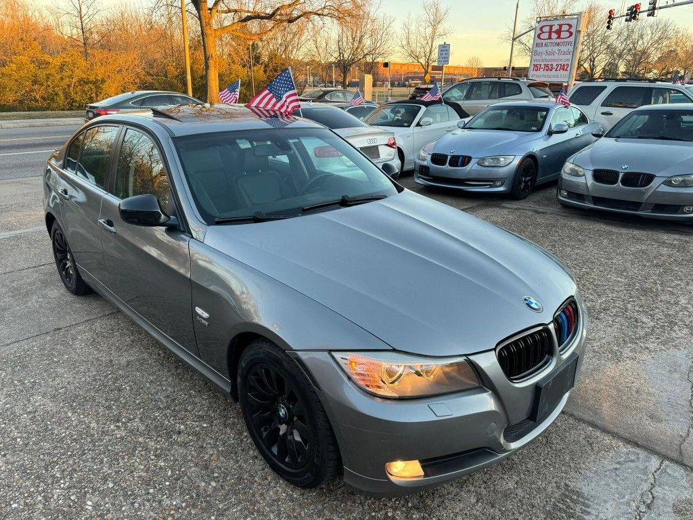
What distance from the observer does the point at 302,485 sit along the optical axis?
2.28 m

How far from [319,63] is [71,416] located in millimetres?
35148

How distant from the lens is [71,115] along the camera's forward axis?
23703 millimetres

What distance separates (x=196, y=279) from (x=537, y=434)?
5.79 ft

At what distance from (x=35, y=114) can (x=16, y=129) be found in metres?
4.34

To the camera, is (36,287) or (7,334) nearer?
(7,334)

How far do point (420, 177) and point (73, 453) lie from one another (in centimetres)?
694

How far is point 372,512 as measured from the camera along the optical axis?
2.27 metres

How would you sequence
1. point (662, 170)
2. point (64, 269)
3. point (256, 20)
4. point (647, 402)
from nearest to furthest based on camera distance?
point (647, 402) → point (64, 269) → point (662, 170) → point (256, 20)

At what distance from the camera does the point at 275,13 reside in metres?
24.1

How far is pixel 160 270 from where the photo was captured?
288 cm

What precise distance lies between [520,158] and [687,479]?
6.11 meters

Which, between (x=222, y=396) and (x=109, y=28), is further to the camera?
(x=109, y=28)

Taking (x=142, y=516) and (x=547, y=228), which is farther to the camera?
(x=547, y=228)

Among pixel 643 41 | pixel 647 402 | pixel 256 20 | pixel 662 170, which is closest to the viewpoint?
pixel 647 402

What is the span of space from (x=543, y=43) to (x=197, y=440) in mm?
19426

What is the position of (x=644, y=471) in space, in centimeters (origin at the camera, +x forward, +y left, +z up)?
(250, -146, -103)

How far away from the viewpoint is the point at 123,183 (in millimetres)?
3332

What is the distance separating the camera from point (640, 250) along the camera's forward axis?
571 centimetres

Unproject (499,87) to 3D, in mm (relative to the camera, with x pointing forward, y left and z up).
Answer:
(14445, -4335, 4890)

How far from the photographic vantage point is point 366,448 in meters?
1.97

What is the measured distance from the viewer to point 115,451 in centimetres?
262

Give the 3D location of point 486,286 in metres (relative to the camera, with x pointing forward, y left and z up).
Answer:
(2.36, -0.64, -0.12)
